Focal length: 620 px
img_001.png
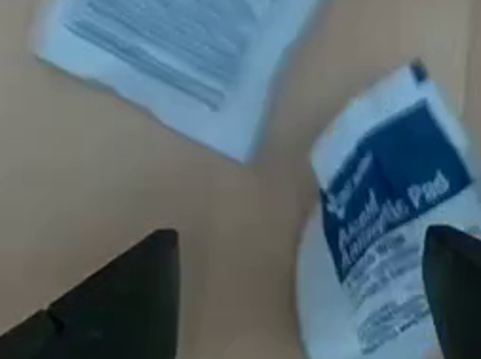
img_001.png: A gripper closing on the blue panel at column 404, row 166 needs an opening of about 0.6 inches.
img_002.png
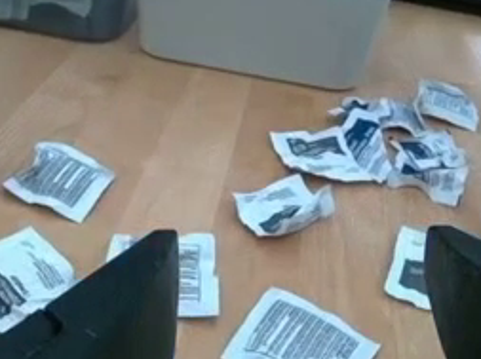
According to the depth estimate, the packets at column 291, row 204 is 13.5 inches from the camera.
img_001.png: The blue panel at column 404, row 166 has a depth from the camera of 4.6 inches.
